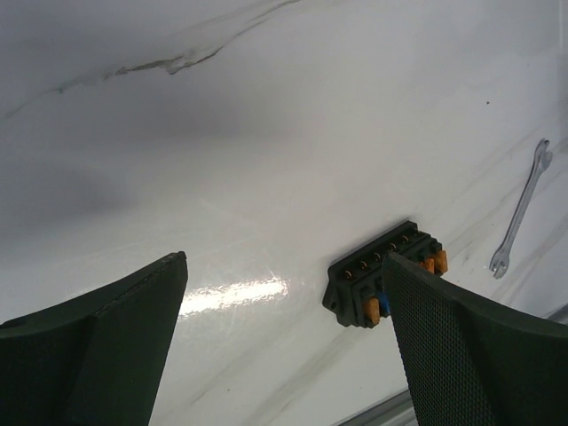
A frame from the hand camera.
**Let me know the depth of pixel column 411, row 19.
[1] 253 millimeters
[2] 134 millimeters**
1

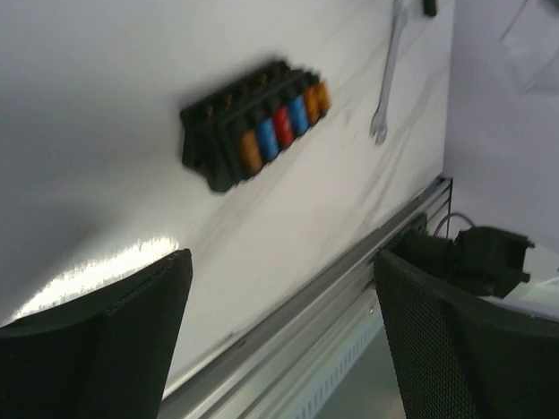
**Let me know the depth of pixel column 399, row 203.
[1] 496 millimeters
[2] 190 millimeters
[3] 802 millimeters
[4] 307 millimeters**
1

